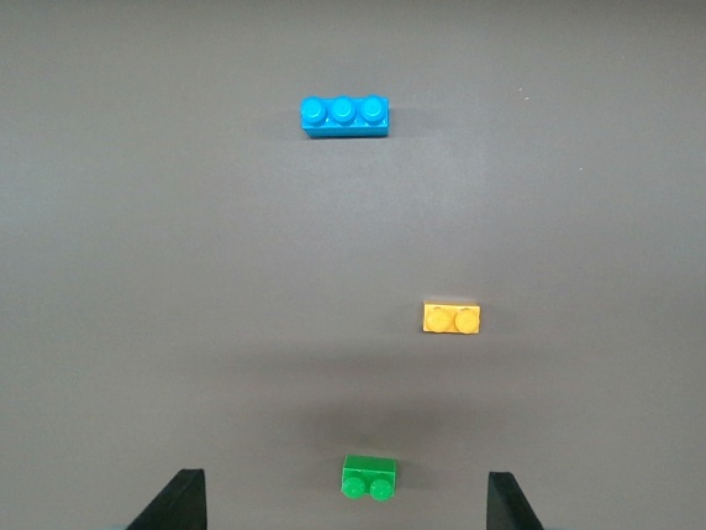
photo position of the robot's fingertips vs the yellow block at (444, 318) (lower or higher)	Lower.
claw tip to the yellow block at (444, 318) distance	38.1 centimeters.
